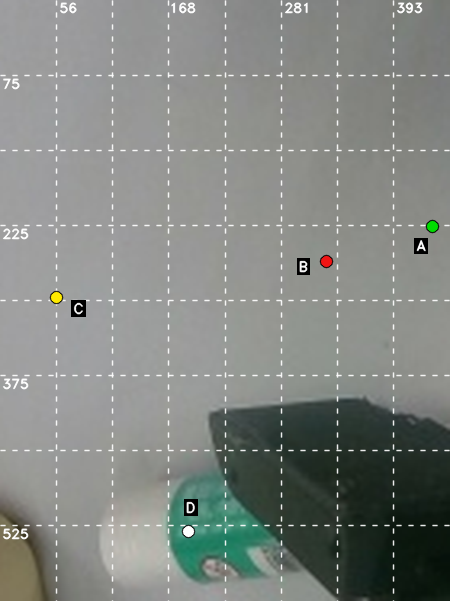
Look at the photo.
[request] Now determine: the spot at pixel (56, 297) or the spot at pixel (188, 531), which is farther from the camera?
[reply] the spot at pixel (56, 297)
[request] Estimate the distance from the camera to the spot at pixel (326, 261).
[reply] 15.8 cm
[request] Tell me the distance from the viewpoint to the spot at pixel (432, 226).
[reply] 14.2 cm
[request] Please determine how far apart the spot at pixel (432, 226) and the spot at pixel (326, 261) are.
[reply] 2.6 cm
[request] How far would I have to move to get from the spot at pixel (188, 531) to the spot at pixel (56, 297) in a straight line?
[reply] 8.0 cm
